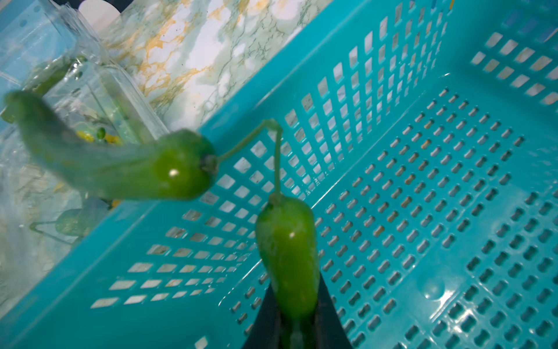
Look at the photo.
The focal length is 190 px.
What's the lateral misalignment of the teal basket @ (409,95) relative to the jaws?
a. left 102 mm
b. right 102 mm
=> b.
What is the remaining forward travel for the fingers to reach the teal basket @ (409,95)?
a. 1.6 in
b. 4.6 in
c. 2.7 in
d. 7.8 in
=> b.
